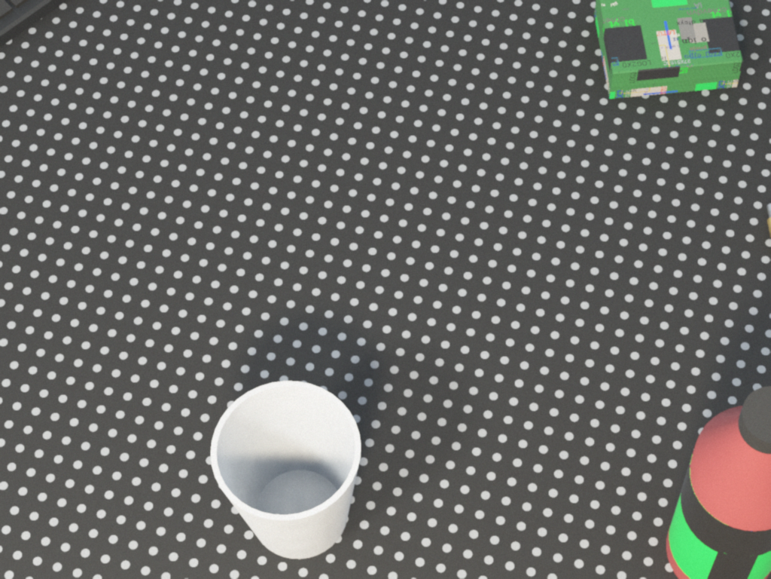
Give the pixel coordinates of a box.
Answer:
(667, 46)

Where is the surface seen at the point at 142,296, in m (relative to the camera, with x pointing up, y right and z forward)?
(-0.004, -0.152, 1.080)

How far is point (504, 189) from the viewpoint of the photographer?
1.107 meters

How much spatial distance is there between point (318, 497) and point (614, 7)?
0.381 m

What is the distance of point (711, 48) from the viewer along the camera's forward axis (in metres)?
1.117

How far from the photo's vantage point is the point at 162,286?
1.083 m

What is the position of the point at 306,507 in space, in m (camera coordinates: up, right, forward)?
(-0.127, -0.046, 1.006)

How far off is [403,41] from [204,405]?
0.293 metres

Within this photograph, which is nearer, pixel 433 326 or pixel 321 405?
pixel 321 405

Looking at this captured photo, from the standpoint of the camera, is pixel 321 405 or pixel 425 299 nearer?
pixel 321 405

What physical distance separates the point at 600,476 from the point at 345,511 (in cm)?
15.7

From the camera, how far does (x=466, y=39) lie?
1.164m

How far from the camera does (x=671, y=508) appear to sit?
3.288ft

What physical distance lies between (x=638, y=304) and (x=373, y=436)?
184 mm

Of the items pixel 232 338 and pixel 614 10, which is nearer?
pixel 232 338

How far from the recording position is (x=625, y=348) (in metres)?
1.051

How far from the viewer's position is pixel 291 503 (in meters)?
1.007

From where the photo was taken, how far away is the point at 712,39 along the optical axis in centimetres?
112.1
